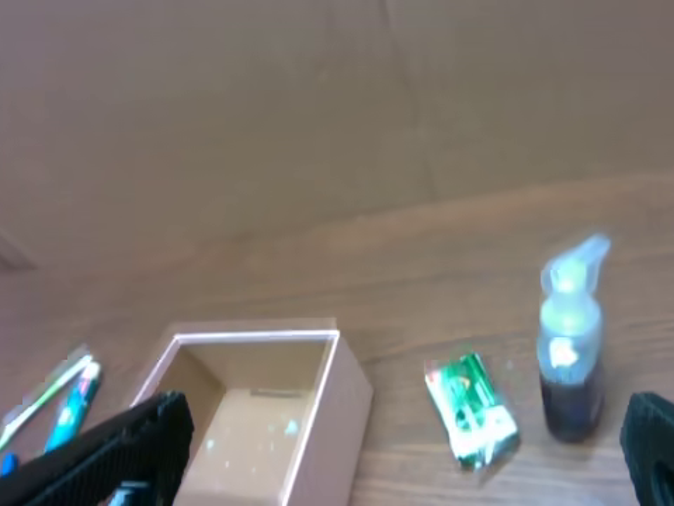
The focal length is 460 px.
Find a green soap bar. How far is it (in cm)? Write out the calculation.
Location: (480, 426)
Edge pixels: (454, 362), (493, 461)
Size in the image = √((493 − 454)² + (461 − 362)²) = 106 px
Physical size ≈ 9.4 cm
Distance = focal length × physical size / size in the image = 460 × 9.4 / 106 = 40.8 cm
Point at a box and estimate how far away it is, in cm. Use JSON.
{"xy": [268, 377], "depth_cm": 48.4}
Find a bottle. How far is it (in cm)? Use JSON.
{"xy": [570, 373], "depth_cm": 31.9}
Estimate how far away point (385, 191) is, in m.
0.681
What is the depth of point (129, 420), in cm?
7.7
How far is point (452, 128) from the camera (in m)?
0.599
